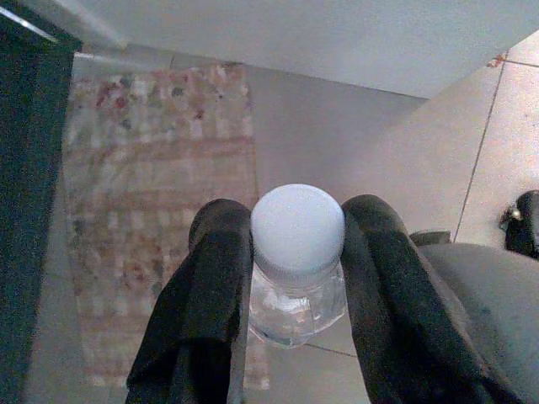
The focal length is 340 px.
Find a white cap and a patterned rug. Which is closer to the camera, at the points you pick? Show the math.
White cap: at (296, 219), depth ≈ 9.2 cm
Patterned rug: at (157, 143), depth ≈ 65.4 cm
Compare the depths: 9.2 < 65.4
Closer: white cap
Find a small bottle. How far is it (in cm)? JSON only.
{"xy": [298, 298], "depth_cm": 10.9}
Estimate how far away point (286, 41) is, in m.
0.46
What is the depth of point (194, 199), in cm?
66.0
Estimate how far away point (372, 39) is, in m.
0.40
